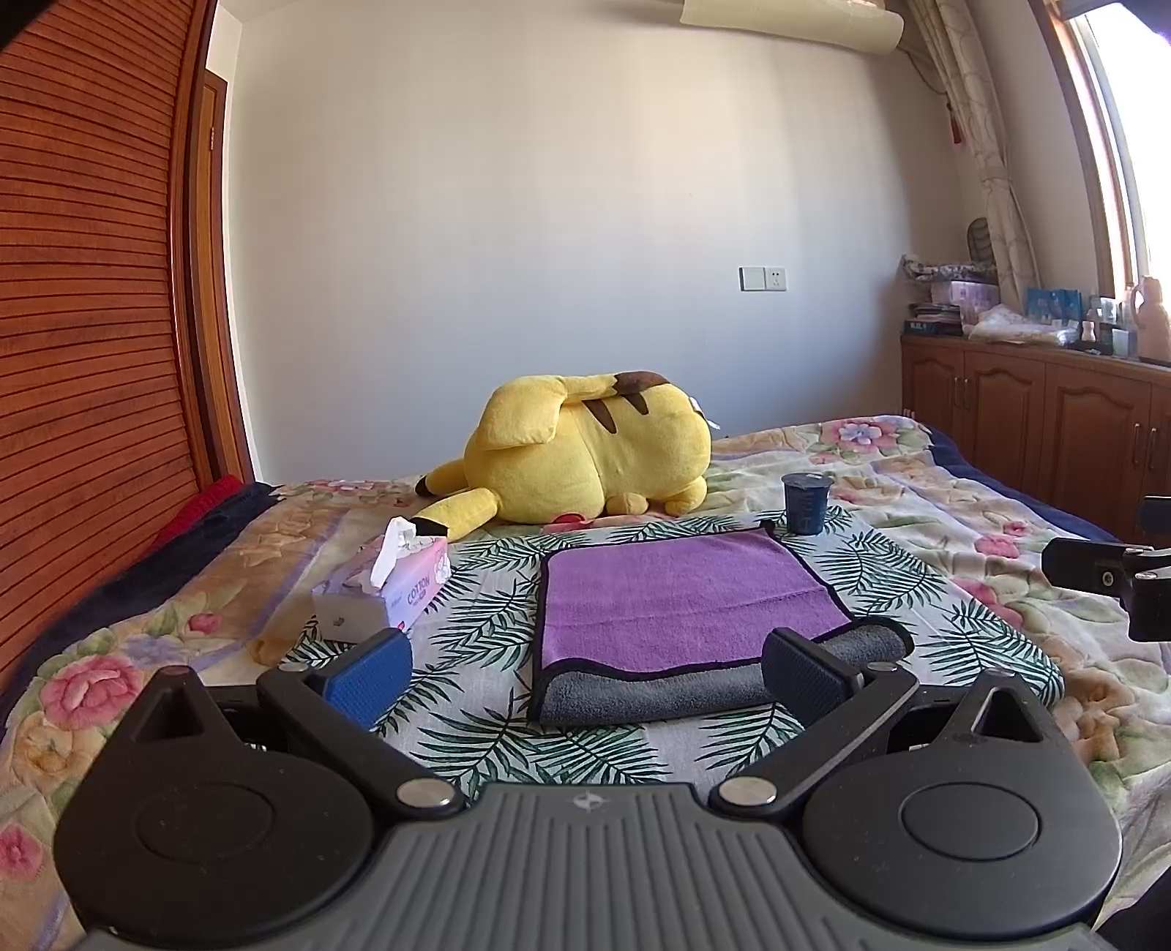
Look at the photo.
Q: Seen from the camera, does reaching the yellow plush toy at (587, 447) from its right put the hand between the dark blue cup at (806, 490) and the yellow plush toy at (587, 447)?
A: yes
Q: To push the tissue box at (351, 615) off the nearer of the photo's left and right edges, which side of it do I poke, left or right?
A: right
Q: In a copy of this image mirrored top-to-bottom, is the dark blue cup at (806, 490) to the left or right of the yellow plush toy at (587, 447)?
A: right
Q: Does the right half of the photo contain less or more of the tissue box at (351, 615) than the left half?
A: less
